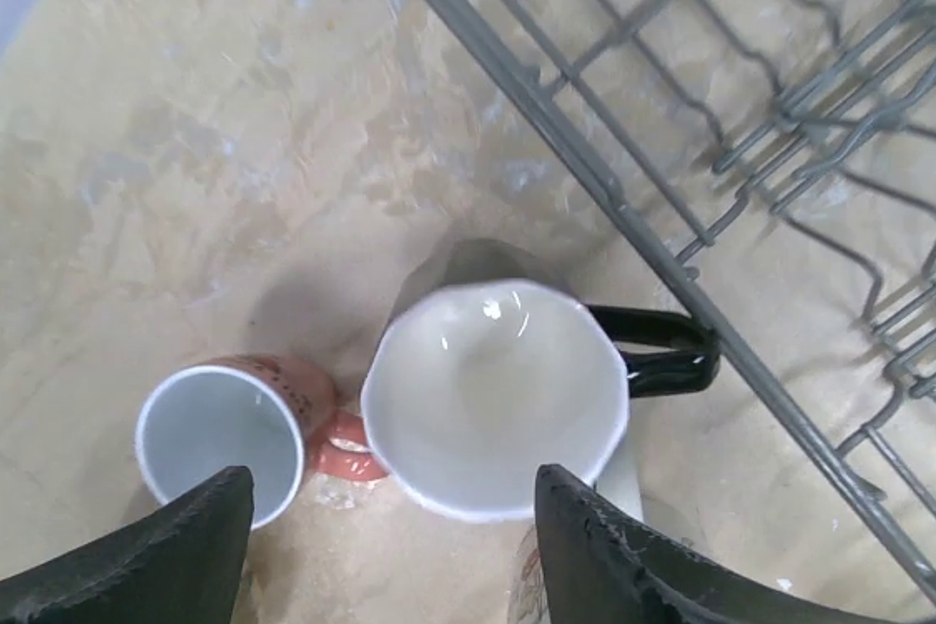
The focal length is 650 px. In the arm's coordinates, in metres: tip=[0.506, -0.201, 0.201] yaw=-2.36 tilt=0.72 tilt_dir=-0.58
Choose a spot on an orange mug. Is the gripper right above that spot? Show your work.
Orange mug: at (263, 413)
Spot straight below the gripper: (423, 441)
Offset right in the picture ≈ -0.081 m
Offset up in the picture ≈ -0.007 m (as if seen from straight overhead; perspective puts the point's pixel above the landing spot)
Picture right, in the arm's axes = (cos(yaw), sin(yaw)) = (cos(-2.36), sin(-2.36)) = (-0.710, -0.704)
Picture up, in the arm's axes = (-sin(yaw), cos(yaw)) = (0.704, -0.710)
Move = offset right × picture right + offset up × picture up = -0.081 × (-0.710, -0.704) + (-0.007) × (0.704, -0.710) = (0.053, 0.062) m
Goal = tip + move = (0.506, -0.201) + (0.053, 0.062) = (0.559, -0.139) m
Distance to move = √(0.053² + 0.062²) = 0.082 m
Lined up (within 0.02 m)? 0.082 ≥ 0.02, so no
